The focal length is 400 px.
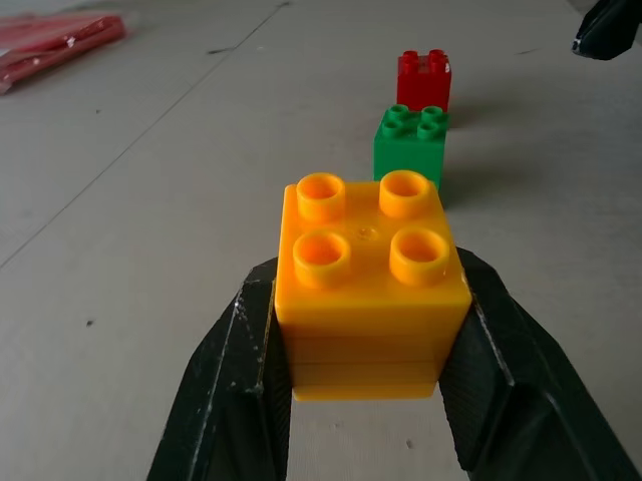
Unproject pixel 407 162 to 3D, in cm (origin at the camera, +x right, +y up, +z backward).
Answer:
(4.1, 3.7, -18.7)

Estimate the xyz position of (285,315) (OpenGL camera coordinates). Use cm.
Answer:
(-0.6, -1.3, -6.7)

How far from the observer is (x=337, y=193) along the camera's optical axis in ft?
0.251

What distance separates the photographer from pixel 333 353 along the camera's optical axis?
0.242ft

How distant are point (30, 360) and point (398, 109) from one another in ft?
0.636

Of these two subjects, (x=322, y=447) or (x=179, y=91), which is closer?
(x=322, y=447)

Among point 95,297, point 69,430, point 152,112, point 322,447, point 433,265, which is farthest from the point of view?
point 152,112

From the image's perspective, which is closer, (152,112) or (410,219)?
(410,219)

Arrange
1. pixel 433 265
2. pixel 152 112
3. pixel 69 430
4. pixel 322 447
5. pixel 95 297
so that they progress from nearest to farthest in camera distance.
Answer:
pixel 433 265
pixel 322 447
pixel 69 430
pixel 95 297
pixel 152 112

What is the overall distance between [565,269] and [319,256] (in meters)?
0.132

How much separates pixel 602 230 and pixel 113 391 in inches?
8.21

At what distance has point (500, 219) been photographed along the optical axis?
18.4 cm

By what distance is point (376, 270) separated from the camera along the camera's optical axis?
7.0 centimetres

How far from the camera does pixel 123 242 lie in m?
0.199

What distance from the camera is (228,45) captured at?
1.408ft

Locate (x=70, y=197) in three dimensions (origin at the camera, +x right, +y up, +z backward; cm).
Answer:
(-15.0, 2.6, -23.4)

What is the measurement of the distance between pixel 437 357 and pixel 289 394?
1.18 inches

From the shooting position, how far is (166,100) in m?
0.330

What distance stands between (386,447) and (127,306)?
12.3 centimetres

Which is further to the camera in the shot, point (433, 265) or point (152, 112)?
point (152, 112)

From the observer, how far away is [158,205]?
0.219 metres

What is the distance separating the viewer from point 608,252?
0.535 ft

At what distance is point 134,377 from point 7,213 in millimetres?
159
